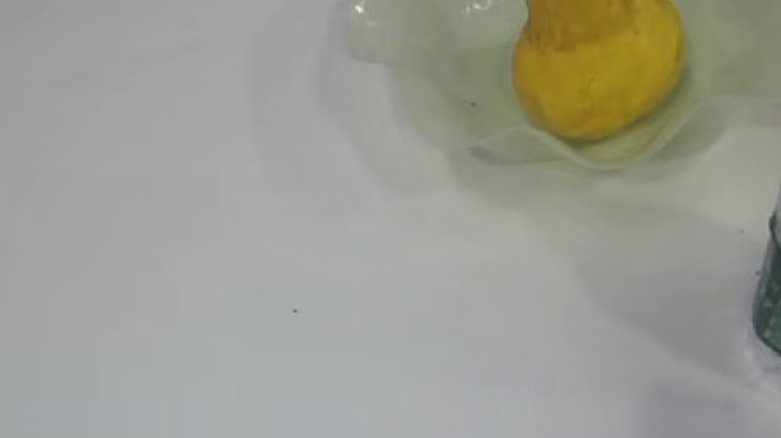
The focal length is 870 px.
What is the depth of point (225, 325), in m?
0.385
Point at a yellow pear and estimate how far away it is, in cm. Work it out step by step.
Pixel: (599, 46)
Edges: (522, 33), (685, 57)
Span in the image = √((685 - 522)² + (57 - 33)²) = 165 px
Actual span ≈ 6.9 cm
Depth = focal length × actual span / span in the image = 870 × 6.9 / 165 = 36.4 cm
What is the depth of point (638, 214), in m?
0.379
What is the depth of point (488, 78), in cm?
42.9
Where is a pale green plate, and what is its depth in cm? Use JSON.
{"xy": [435, 11], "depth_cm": 43.1}
